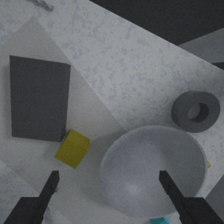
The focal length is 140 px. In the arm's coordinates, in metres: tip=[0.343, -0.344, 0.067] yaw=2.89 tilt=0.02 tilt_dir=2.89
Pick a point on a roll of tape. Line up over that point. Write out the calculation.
Roll of tape: pixel (204, 114)
Where the gripper would land: (106, 152)
Error right in the picture ≈ 0.160 m
Error up in the picture ≈ 0.042 m
Picture right, in the arm's axes = (cos(yaw), sin(yaw)) = (cos(2.89), sin(2.89)) = (-0.969, 0.249)
Picture up, in the arm's axes = (-sin(yaw), cos(yaw)) = (-0.249, -0.969)
Move = error right · picture right + error up · picture up = 0.160 · (-0.969, 0.249) + 0.042 · (-0.249, -0.969) = (-0.165, -0.001) m
New position = tip + move = (0.343, -0.344) + (-0.165, -0.001) = (0.178, -0.345) m
Length of the move = √((-0.165)² + (-0.001)²) = 0.165 m
Already lined up (within 0.02 m)? 0.165 ≥ 0.02, so no
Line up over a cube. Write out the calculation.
Cube: pixel (72, 149)
Where the gripper would land: (106, 152)
Error right in the picture ≈ -0.049 m
Error up in the picture ≈ 0.000 m
Picture right, in the arm's axes = (cos(yaw), sin(yaw)) = (cos(2.89), sin(2.89)) = (-0.969, 0.249)
Picture up, in the arm's axes = (-sin(yaw), cos(yaw)) = (-0.249, -0.969)
Move = error right · picture right + error up · picture up = -0.049 · (-0.969, 0.249) + 0.000 · (-0.249, -0.969) = (0.047, -0.012) m
New position = tip + move = (0.343, -0.344) + (0.047, -0.012) = (0.390, -0.356) m
Length of the move = √(0.047² + (-0.012)²) = 0.049 m
Already lined up (within 0.02 m)? 0.049 ≥ 0.02, so no
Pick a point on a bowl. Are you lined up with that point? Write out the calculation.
Bowl: pixel (143, 166)
Where the gripper would land: (106, 152)
Error right in the picture ≈ 0.070 m
Error up in the picture ≈ -0.058 m
Picture right, in the arm's axes = (cos(yaw), sin(yaw)) = (cos(2.89), sin(2.89)) = (-0.969, 0.249)
Picture up, in the arm's axes = (-sin(yaw), cos(yaw)) = (-0.249, -0.969)
Move = error right · picture right + error up · picture up = 0.070 · (-0.969, 0.249) + (-0.058) · (-0.249, -0.969) = (-0.053, 0.074) m
New position = tip + move = (0.343, -0.344) + (-0.053, 0.074) = (0.290, -0.270) m
Length of the move = √((-0.053)² + 0.074²) = 0.091 m
Lined up (within 0.02 m)? 0.091 ≥ 0.02, so no
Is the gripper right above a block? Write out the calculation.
Block: pixel (159, 220)
Where the gripper would land: (106, 152)
Error right in the picture ≈ 0.108 m
Error up in the picture ≈ -0.178 m
Picture right, in the arm's axes = (cos(yaw), sin(yaw)) = (cos(2.89), sin(2.89)) = (-0.969, 0.249)
Picture up, in the arm's axes = (-sin(yaw), cos(yaw)) = (-0.249, -0.969)
Move = error right · picture right + error up · picture up = 0.108 · (-0.969, 0.249) + (-0.178) · (-0.249, -0.969) = (-0.060, 0.199) m
New position = tip + move = (0.343, -0.344) + (-0.060, 0.199) = (0.283, -0.145) m
Length of the move = √((-0.060)² + 0.199²) = 0.208 m
Lined up (within 0.02 m)? 0.208 ≥ 0.02, so no
